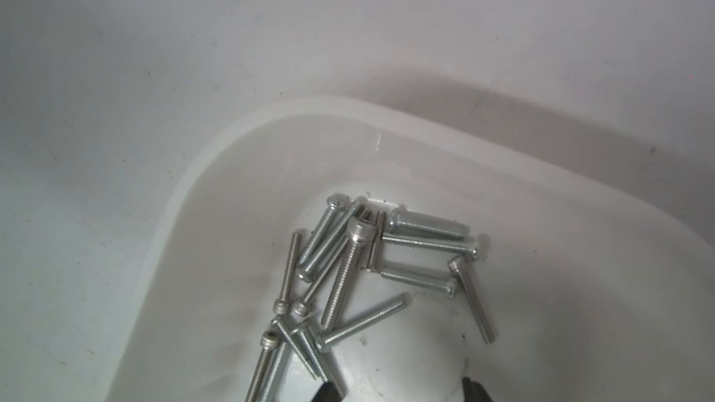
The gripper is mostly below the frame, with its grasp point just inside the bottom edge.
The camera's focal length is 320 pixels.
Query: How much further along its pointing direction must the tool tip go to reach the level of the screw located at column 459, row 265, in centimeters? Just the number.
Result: 5.4
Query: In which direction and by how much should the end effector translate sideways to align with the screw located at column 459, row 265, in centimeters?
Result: right 2.8
